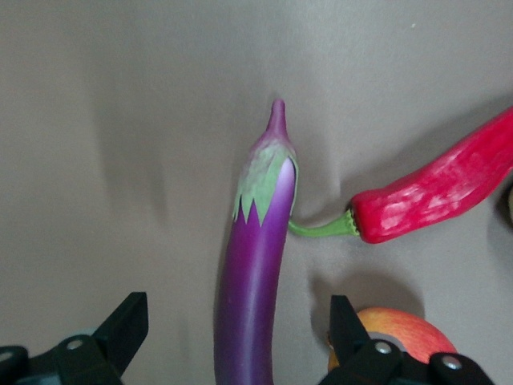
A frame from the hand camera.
Query: how far to the red chili pepper from the fingertips
Report lengths in cm. Roughly is fine.
Result: About 14 centimeters
Query: how far to the purple eggplant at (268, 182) from the fingertips
Report lengths in cm. Roughly is fine.
Result: About 7 centimeters
